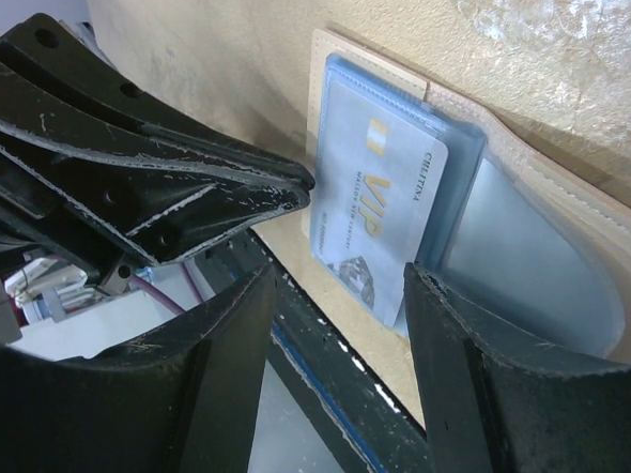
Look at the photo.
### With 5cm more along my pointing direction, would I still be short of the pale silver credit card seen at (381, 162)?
no

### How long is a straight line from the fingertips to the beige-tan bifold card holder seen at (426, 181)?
approx. 4.6cm

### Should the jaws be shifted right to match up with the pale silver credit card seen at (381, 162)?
yes

